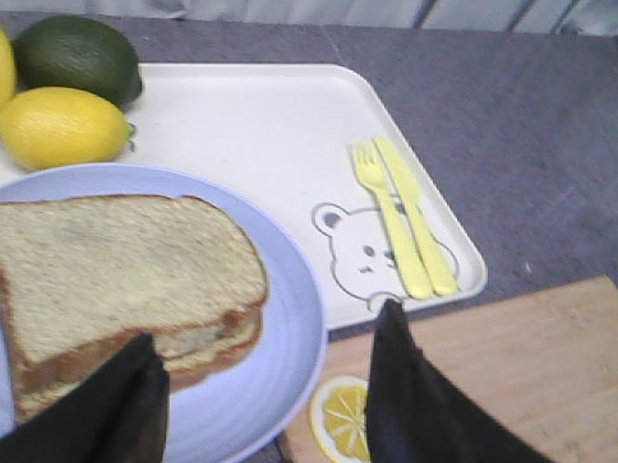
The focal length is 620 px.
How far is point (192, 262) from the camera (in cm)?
33.6
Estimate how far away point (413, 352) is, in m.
0.11
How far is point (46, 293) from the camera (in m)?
0.29
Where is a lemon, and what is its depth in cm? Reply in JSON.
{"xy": [52, 125], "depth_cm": 39.1}
